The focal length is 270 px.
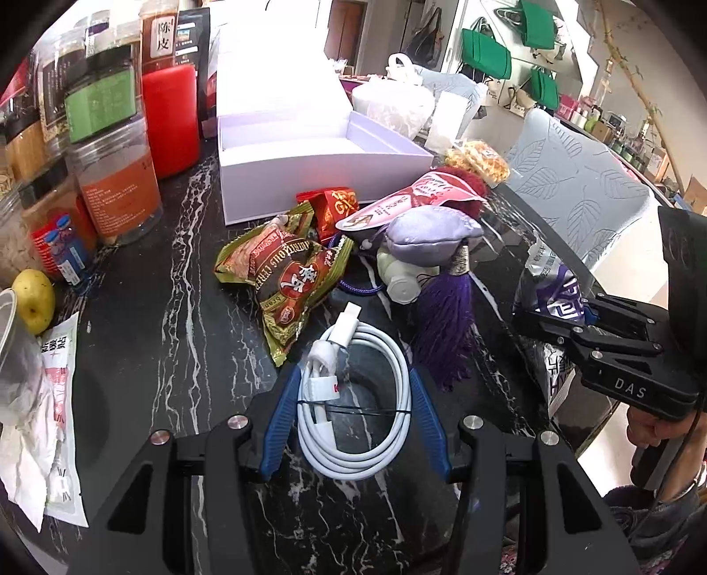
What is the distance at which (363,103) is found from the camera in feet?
1.198

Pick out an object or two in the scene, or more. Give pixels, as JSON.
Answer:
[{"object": "coiled white cable", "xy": [353, 398]}]

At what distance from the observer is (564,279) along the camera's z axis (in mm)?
130

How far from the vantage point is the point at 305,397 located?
0.107 metres

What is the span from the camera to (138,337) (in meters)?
0.139

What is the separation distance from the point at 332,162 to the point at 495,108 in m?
2.442

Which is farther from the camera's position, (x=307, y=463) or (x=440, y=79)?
(x=440, y=79)

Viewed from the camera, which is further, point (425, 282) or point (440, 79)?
point (440, 79)

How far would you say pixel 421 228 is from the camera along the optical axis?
0.143m

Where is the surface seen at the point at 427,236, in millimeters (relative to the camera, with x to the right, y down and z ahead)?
(40, -34, 139)

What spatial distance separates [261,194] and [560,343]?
0.832 ft

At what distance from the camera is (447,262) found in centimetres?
14.4

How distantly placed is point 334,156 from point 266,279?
0.469 ft

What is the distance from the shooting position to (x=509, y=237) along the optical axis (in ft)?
0.953

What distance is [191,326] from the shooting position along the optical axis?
0.154 metres

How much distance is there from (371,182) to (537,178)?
588 mm

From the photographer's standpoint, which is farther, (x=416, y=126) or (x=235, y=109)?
(x=416, y=126)

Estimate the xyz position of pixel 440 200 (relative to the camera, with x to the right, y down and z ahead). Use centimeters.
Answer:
(7.5, -8.4, 21.2)
